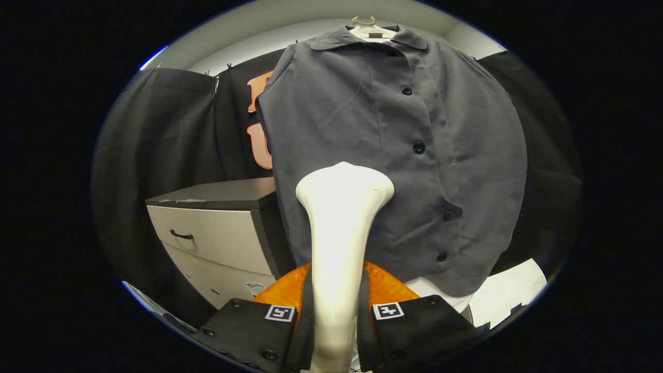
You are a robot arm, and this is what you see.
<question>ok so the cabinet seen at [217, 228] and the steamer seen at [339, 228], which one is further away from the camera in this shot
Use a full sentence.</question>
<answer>Between the cabinet seen at [217, 228] and the steamer seen at [339, 228], the more distant from the lens is the cabinet.</answer>
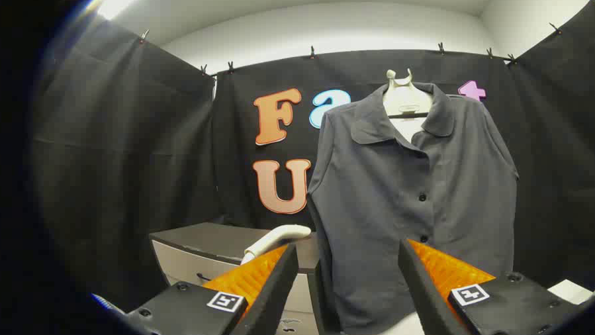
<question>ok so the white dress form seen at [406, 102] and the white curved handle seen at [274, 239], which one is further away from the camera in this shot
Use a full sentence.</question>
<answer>Between the white dress form seen at [406, 102] and the white curved handle seen at [274, 239], the more distant from the lens is the white curved handle.</answer>
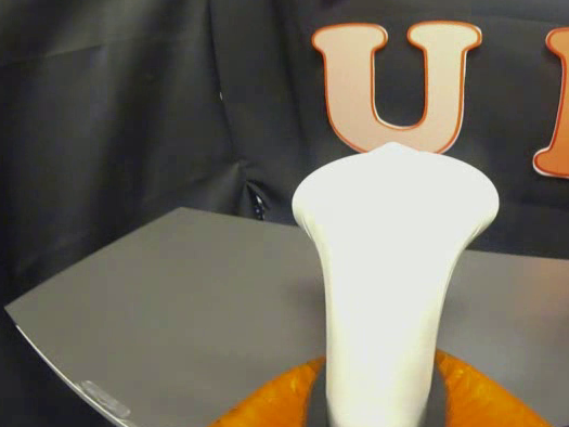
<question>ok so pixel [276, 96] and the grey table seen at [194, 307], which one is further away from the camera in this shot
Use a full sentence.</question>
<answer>Between pixel [276, 96] and the grey table seen at [194, 307], the more distant from the lens is pixel [276, 96].</answer>
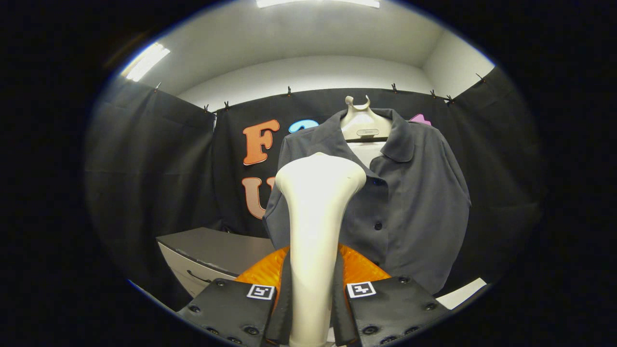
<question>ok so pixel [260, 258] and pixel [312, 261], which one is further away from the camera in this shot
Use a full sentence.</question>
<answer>Between pixel [260, 258] and pixel [312, 261], the more distant from the lens is pixel [260, 258].</answer>
